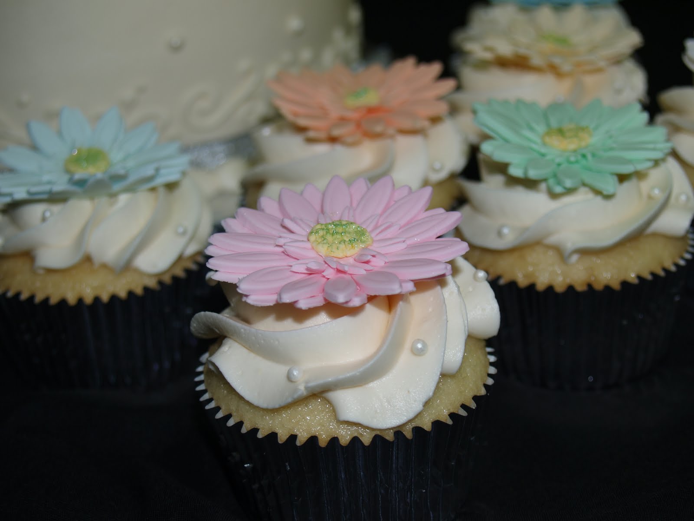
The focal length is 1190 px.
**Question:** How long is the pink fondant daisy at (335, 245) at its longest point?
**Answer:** 0.060 m

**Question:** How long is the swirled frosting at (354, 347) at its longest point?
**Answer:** 0.067 m

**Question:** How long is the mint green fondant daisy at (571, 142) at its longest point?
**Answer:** 0.054 m

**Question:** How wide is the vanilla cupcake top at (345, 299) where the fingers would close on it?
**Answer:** 0.070 m

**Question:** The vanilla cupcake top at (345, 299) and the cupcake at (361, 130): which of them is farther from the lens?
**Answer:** the cupcake

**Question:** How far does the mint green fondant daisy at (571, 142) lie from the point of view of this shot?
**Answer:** 0.328 m

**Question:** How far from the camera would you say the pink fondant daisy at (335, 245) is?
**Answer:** 0.274 m

